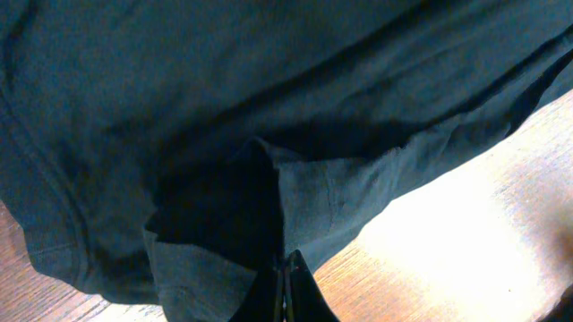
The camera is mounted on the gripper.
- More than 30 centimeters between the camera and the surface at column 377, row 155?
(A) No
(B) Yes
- (A) No
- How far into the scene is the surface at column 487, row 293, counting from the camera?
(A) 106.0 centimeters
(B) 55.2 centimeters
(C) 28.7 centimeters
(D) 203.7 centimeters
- (C) 28.7 centimeters
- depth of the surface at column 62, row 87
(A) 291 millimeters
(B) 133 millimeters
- (B) 133 millimeters
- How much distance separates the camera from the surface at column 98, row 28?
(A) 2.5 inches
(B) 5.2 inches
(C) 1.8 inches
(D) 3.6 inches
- (B) 5.2 inches
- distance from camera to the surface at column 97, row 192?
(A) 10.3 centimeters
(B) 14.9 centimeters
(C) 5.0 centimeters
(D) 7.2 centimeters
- (B) 14.9 centimeters
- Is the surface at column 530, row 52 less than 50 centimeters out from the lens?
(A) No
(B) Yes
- (B) Yes
